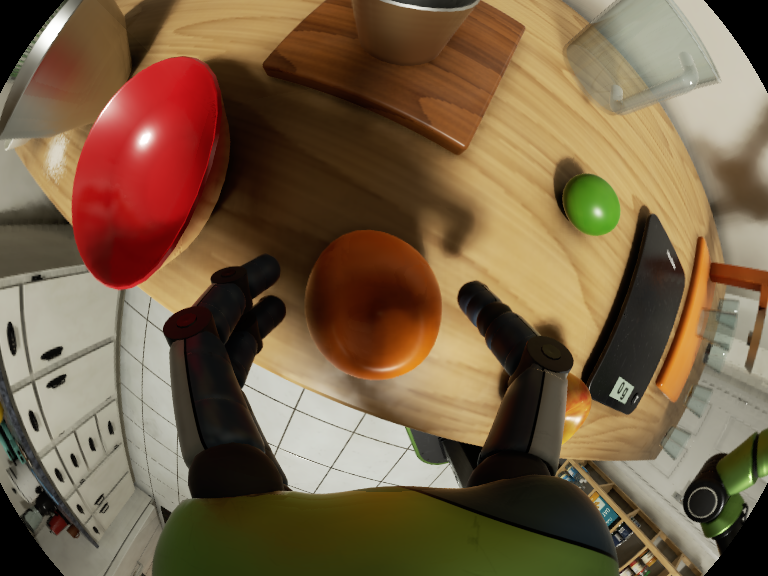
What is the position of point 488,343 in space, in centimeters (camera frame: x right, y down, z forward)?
(4.4, 2.3, 10.1)

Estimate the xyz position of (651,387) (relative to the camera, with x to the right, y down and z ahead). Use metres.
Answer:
(0.429, 0.159, 0.233)

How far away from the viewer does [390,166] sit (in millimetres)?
158

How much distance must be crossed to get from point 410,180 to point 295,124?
0.09 m

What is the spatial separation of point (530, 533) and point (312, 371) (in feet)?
0.56

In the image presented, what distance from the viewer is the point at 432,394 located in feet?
0.61

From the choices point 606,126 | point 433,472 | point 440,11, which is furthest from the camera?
point 433,472

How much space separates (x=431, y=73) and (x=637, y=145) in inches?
11.02

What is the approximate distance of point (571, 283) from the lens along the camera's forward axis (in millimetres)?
184

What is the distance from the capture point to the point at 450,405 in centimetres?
18.9

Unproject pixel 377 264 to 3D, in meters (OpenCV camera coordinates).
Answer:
(-0.003, -0.009, 0.100)

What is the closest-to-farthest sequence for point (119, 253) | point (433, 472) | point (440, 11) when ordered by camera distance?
1. point (440, 11)
2. point (119, 253)
3. point (433, 472)

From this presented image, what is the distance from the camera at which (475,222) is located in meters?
0.17

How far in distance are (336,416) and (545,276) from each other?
1.18 meters

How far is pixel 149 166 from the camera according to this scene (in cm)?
13.1

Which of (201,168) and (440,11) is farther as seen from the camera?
(201,168)

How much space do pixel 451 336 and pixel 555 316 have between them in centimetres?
9.8

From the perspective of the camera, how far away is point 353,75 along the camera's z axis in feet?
0.42

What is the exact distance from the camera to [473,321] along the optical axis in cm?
11.6

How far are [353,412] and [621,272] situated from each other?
46.28 inches

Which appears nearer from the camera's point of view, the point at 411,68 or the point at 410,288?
the point at 410,288

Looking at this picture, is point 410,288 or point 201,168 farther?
point 201,168

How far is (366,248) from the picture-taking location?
0.332 ft
